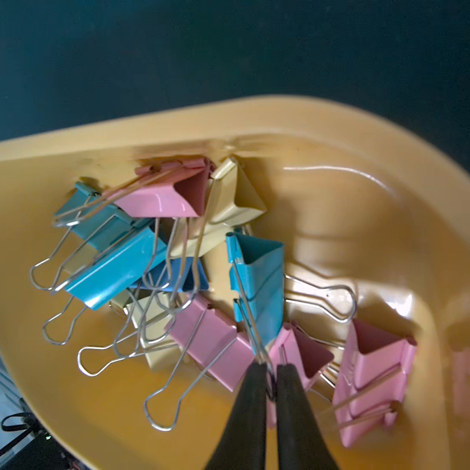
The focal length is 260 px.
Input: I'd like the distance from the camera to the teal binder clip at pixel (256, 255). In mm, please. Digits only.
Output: 111
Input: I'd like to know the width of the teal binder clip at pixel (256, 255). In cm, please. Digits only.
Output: 2.4
